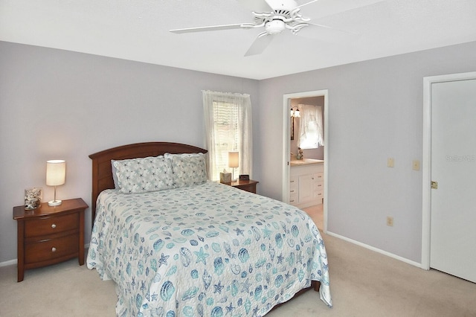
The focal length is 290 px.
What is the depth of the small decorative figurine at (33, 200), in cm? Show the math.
Endpoints: (32, 187), (32, 209)
Physical size: about 22.9 cm
Size in pixels = 209 - 187 = 22 px
Distance from the camera = focal length * physical size / size in pixels = 290 * 22.9 / 22 = 301.9 cm
